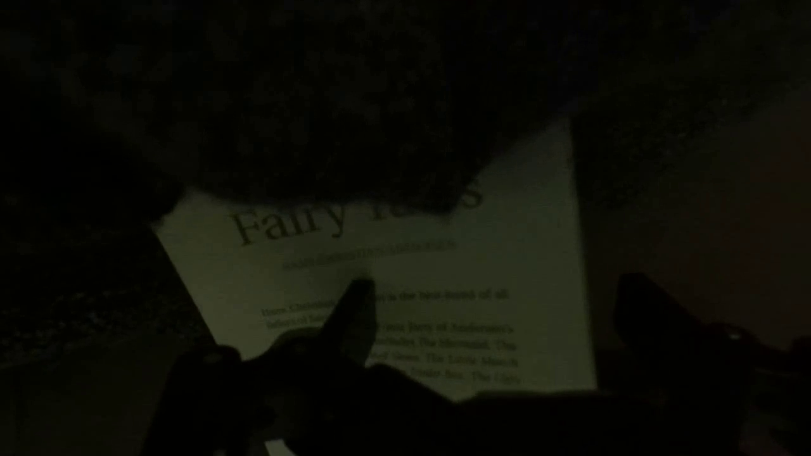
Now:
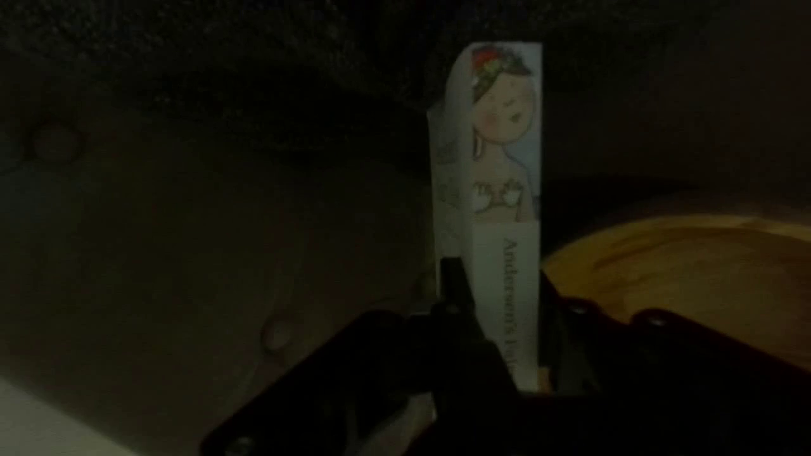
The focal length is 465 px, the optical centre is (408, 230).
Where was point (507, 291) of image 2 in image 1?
moved
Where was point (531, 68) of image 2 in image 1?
moved
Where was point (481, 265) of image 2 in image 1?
moved
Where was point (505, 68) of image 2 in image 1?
moved
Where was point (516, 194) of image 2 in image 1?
moved
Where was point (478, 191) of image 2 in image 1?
moved
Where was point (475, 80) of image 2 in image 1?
moved
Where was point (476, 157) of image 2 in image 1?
moved
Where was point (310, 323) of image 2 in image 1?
out of view
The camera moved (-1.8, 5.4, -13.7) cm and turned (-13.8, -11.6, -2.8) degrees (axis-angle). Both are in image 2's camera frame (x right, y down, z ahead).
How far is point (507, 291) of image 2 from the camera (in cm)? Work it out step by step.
Match in image 1: it moved, so can't triangulate
Depth by eye ≈ 14.6 cm
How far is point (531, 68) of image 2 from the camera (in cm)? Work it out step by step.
Match in image 1: it moved, so can't triangulate
Depth by eye ≈ 13.6 cm
